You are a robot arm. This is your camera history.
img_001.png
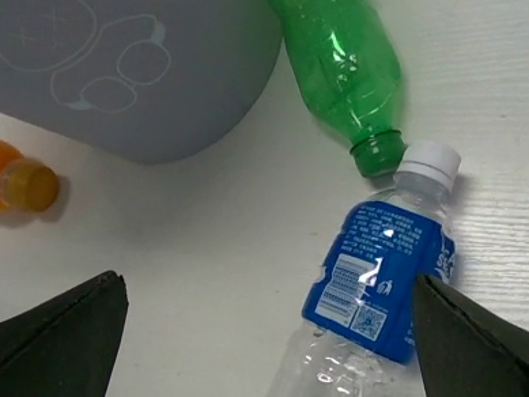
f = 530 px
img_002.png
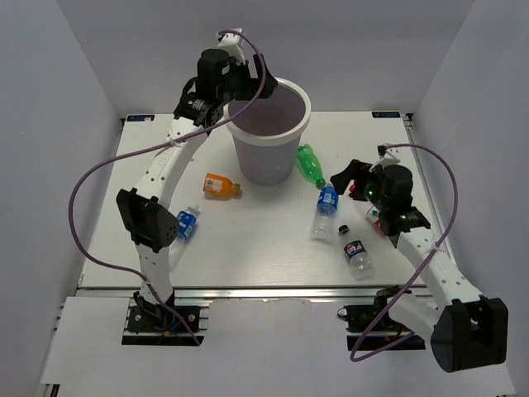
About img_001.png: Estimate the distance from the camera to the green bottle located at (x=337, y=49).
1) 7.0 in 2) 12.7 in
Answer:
2
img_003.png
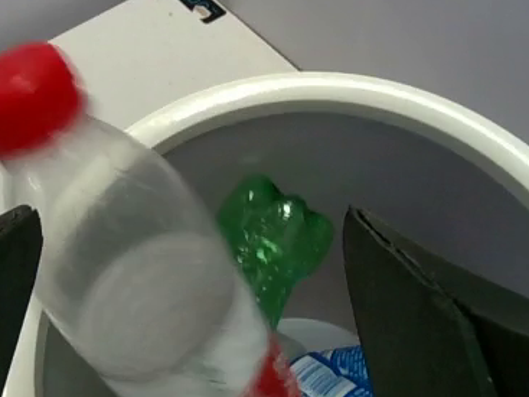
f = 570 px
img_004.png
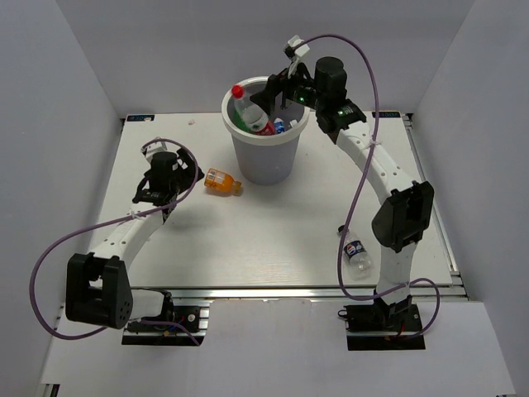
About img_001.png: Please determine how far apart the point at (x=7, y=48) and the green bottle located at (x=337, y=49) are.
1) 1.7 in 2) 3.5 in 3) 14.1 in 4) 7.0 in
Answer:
4
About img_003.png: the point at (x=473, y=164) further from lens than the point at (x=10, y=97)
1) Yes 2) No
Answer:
1
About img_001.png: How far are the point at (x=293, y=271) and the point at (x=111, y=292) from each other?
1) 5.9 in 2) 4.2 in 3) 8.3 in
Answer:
3
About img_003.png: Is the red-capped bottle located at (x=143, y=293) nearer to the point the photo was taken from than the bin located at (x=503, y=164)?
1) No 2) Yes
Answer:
2
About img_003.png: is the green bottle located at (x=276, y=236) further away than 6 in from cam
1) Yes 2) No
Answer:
1
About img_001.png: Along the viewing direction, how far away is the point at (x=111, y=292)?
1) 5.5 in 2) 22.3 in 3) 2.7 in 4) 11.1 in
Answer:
1
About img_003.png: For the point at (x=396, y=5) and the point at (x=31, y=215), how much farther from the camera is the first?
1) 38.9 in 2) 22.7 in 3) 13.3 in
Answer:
3
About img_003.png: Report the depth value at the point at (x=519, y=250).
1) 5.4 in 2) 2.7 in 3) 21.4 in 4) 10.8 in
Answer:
4
